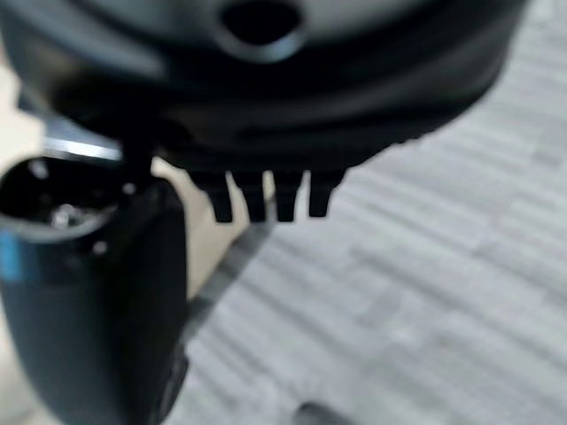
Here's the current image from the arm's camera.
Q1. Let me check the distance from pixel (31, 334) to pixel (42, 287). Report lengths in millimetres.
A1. 17 mm.

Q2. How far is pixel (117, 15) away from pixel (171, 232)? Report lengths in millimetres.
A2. 56 mm.

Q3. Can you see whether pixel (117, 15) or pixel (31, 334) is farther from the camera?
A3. Pixel (31, 334).

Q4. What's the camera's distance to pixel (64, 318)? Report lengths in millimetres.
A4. 64 mm.

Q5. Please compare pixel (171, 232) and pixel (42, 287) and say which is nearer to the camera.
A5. Pixel (42, 287).

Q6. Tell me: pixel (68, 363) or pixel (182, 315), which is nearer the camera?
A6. Pixel (68, 363).

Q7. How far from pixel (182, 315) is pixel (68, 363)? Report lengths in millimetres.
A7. 33 mm.

